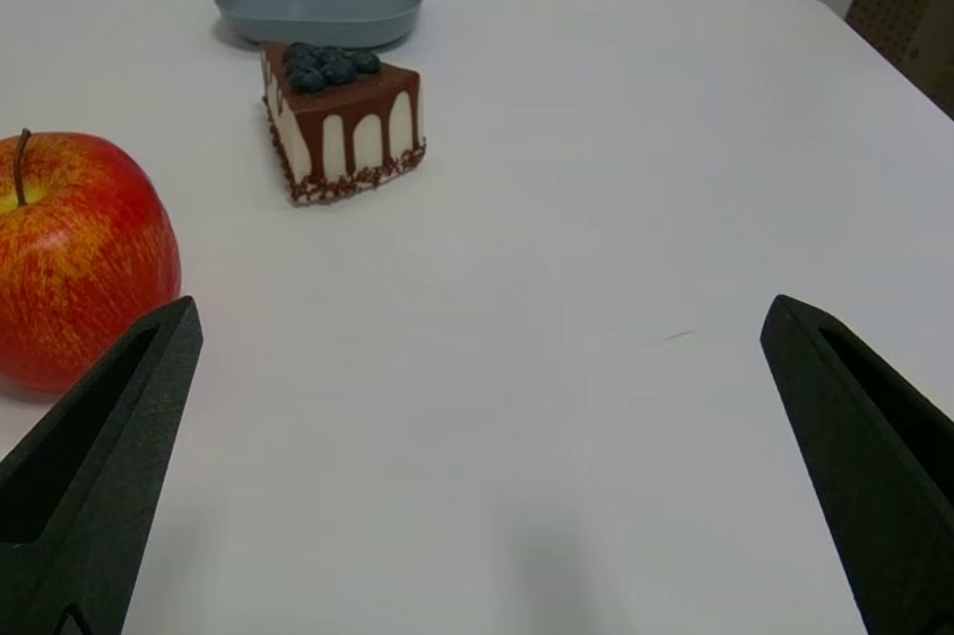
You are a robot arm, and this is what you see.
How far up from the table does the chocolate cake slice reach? Approx. 5.1 cm.
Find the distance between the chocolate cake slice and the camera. Approx. 31.4 cm.
